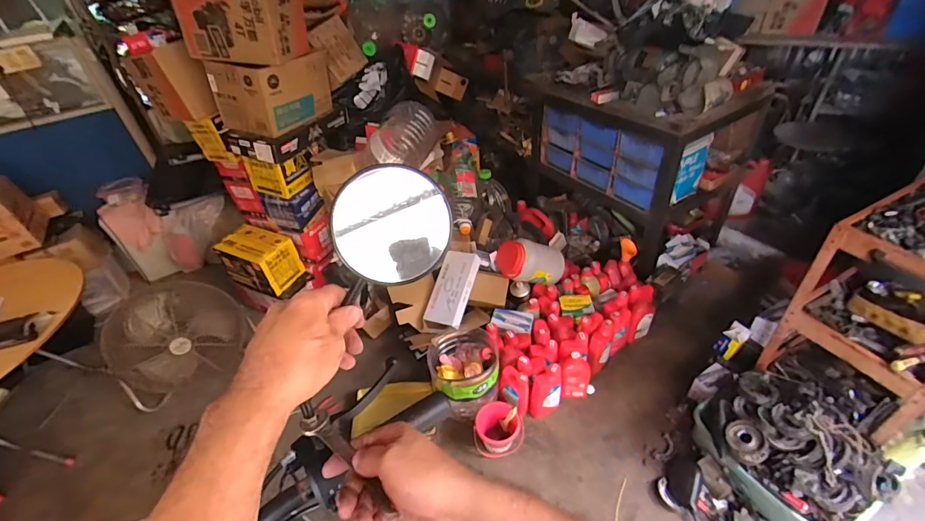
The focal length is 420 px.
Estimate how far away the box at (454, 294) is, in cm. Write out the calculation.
Endpoints: (464, 252), (440, 325)
Real span: about 32.1 cm
Span in pixels = sqrt((464 - 440)^2 + (325 - 252)^2) = 77 px
Depth = focal length * real span / span in pixels = 420 * 32.1 / 77 = 175.1 cm
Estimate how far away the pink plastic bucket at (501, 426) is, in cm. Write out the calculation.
Endpoints: (498, 400), (498, 458)
Real span: about 20.5 cm
Span in pixels = 458 - 400 = 58 px
Depth = focal length * real span / span in pixels = 420 * 20.5 / 58 = 148.4 cm
